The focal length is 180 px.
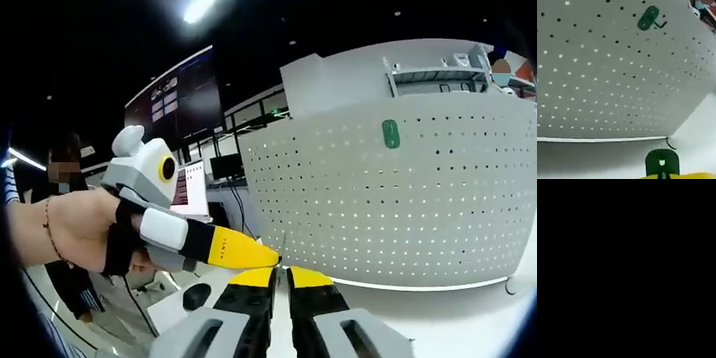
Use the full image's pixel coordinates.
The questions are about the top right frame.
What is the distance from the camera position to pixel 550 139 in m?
0.361

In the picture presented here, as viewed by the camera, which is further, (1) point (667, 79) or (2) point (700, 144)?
(2) point (700, 144)

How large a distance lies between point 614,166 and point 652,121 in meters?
0.172

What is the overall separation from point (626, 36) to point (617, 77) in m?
0.084

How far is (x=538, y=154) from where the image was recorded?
0.317 metres

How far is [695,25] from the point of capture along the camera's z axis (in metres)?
0.324

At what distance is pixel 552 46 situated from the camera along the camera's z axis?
240 mm

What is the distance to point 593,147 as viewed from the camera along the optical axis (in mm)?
416

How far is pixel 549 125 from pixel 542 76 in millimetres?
121

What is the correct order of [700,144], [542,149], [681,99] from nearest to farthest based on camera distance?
[542,149] < [681,99] < [700,144]

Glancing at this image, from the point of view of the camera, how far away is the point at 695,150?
641 millimetres

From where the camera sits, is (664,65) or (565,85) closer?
(565,85)

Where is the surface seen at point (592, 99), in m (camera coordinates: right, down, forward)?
(-0.067, 0.020, 0.344)

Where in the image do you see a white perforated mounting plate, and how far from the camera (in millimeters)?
(545,42), 230 millimeters

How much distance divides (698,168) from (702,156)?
3.63 inches

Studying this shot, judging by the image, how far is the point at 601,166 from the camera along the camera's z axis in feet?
1.255

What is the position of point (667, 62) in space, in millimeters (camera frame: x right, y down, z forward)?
(87, -56, 365)

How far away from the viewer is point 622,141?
1.616 ft
